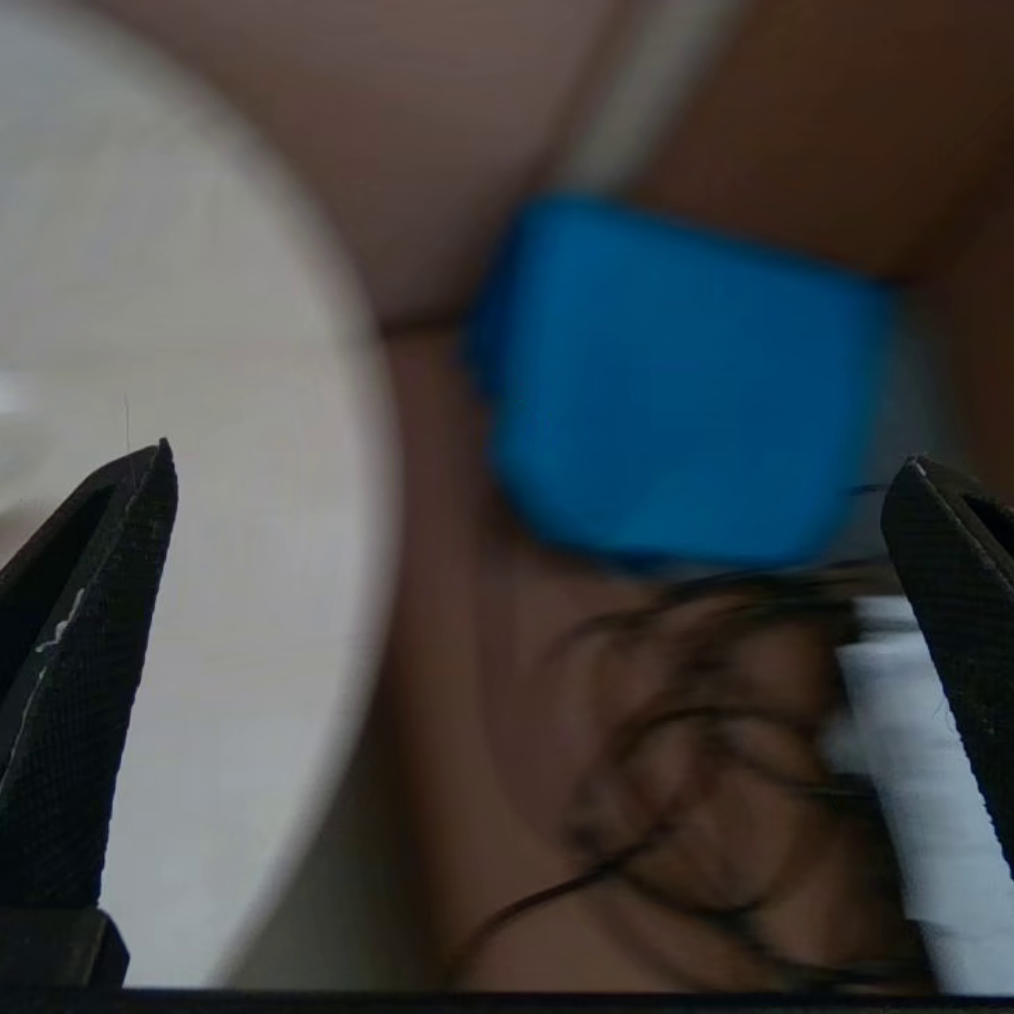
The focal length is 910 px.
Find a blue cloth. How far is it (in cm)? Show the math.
Pixel: (673, 349)
Edge pixels: (468, 341), (864, 452)
Size in pixels = sqrt((864 - 468)^2 + (452 - 341)^2) = 411 px
True size ≈ 32.3 cm
Distance = focal length * true size / size in pixels = 910 * 32.3 / 411 = 71.5 cm
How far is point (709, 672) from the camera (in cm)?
68.0
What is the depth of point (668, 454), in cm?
65.8
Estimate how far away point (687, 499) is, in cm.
66.2
